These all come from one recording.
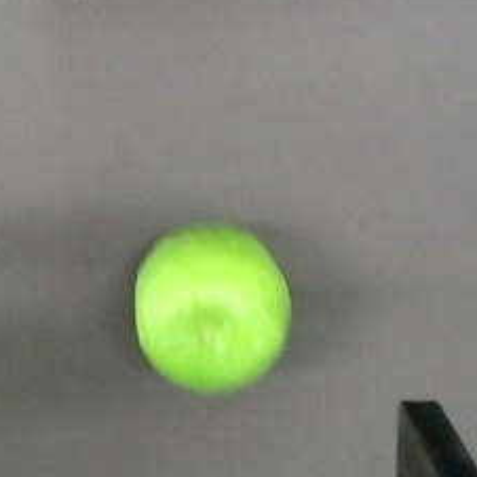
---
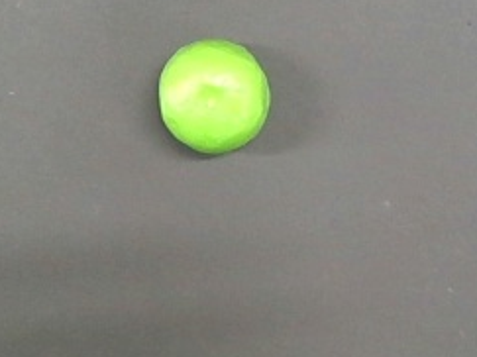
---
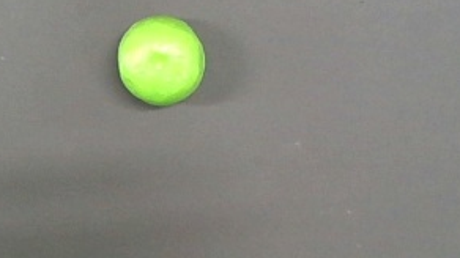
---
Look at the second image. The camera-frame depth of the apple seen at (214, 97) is 490 mm.
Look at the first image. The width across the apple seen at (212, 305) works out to 71 mm.
